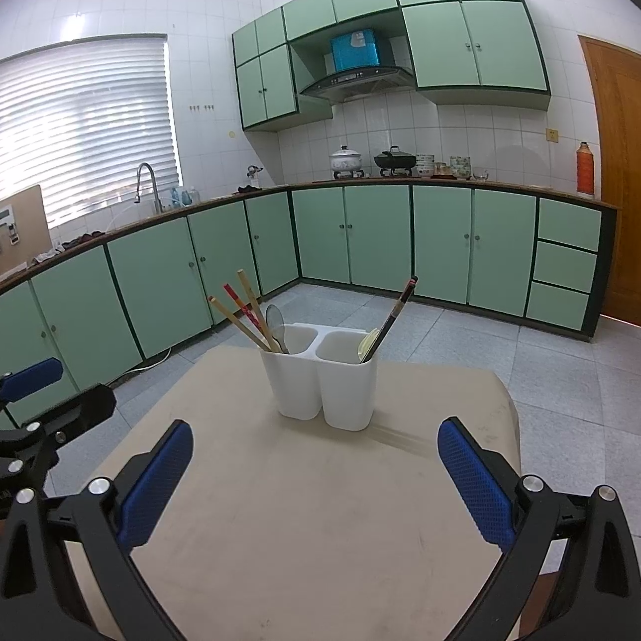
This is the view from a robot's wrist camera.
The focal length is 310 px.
If the image is split into two equal columns numbered 0 and 1 from the right, which holds the sink tap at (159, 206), column 0 or column 1?
[A] column 0
[B] column 1
B
If someone blew on the sink tap from the side facing away from the middle of the photo, which way would it drift in the image, left or right?
[A] right
[B] left
A
